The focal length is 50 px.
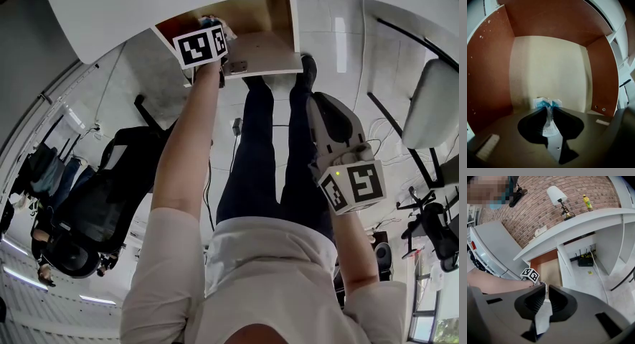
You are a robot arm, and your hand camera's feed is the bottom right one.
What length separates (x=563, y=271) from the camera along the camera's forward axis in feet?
0.921

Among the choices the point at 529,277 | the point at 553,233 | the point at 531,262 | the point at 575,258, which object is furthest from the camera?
the point at 575,258

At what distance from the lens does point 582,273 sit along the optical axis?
28.16 inches

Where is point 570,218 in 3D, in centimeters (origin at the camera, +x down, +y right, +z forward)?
(-39.6, 19.1, 38.4)

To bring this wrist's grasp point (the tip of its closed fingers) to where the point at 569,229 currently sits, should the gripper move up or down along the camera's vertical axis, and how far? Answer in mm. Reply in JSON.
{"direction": "up", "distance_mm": 199}

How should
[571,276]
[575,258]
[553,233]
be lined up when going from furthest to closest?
[575,258] → [571,276] → [553,233]

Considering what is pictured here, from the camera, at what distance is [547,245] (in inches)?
11.23

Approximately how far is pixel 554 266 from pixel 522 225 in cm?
83.5

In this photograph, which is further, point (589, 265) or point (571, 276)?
point (589, 265)

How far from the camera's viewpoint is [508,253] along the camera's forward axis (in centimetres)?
60.0

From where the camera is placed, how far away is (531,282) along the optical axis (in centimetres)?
25.1

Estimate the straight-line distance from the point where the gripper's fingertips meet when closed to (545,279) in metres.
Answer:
0.330

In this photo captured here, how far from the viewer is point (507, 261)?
552mm

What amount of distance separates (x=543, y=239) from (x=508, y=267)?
26.43 inches

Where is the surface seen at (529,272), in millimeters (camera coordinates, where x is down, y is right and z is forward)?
(72, -124, 267)

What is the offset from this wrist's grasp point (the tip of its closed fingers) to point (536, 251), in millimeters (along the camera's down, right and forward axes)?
(-108, -82, 217)

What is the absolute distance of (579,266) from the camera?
0.829 meters

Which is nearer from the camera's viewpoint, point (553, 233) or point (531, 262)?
point (553, 233)

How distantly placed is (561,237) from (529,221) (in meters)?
0.710

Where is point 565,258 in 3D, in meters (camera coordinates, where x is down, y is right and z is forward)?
(-0.009, 0.109, 0.373)

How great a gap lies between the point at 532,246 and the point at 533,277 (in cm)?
17.1

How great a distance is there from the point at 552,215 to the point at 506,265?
3.081 ft

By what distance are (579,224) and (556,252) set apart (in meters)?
0.220

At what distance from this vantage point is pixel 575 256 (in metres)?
0.900

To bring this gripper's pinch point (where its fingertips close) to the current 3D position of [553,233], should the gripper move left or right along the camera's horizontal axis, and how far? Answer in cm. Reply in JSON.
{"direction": "right", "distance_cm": 2.4}

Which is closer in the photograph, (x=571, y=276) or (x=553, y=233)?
(x=553, y=233)

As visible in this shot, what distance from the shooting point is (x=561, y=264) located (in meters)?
0.287
